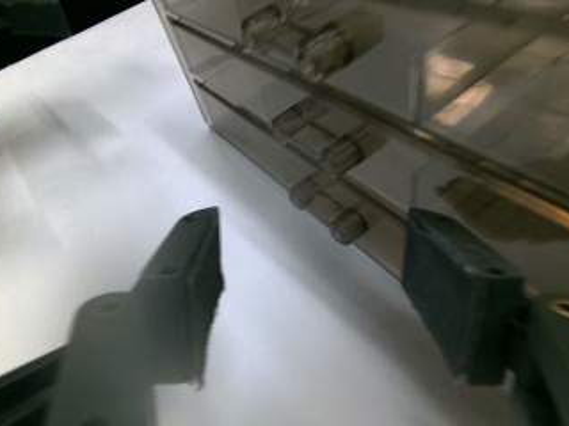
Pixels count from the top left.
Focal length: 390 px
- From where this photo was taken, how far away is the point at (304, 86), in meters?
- 0.119 meters.
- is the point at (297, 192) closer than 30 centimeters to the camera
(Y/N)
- Y.
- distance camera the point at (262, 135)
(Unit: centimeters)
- 17.1 centimeters.
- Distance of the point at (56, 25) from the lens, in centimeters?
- 24.5 centimeters.
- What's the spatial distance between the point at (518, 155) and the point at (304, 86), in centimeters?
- 6.6 centimeters.
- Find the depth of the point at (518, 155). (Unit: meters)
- 0.073 meters.
